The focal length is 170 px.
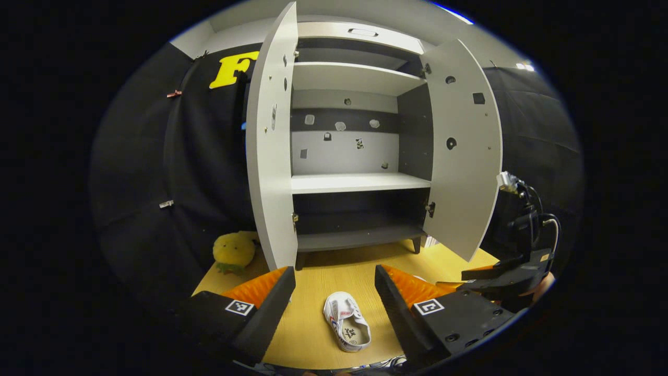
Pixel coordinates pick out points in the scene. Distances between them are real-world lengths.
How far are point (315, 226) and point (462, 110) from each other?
64.4cm

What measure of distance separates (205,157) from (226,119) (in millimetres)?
240

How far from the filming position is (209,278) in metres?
0.365

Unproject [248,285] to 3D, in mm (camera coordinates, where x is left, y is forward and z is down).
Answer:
(66, 95, 85)

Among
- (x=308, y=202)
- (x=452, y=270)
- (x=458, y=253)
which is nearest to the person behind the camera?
(x=458, y=253)

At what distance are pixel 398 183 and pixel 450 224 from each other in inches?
8.59

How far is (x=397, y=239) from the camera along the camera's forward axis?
0.492 metres

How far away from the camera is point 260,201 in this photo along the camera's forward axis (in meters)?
0.202

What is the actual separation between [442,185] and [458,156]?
0.123 m

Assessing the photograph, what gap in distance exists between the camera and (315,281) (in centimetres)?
44.2

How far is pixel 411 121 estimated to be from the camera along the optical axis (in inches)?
23.35

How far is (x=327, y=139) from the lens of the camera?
2.256ft

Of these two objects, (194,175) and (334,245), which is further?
(194,175)

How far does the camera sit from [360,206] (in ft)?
2.530

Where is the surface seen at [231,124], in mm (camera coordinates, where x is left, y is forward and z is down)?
(498, 647, -355)

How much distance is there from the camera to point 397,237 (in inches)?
19.46

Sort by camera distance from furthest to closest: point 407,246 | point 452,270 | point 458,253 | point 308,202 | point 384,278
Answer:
point 308,202
point 407,246
point 452,270
point 458,253
point 384,278

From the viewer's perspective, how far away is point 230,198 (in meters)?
0.728

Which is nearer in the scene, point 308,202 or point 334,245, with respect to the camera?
point 334,245

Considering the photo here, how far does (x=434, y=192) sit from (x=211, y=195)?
99.6cm

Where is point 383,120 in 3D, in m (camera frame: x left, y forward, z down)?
(-0.235, 0.699, -0.361)

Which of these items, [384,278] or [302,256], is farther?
[302,256]

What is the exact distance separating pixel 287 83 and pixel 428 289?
0.483 meters
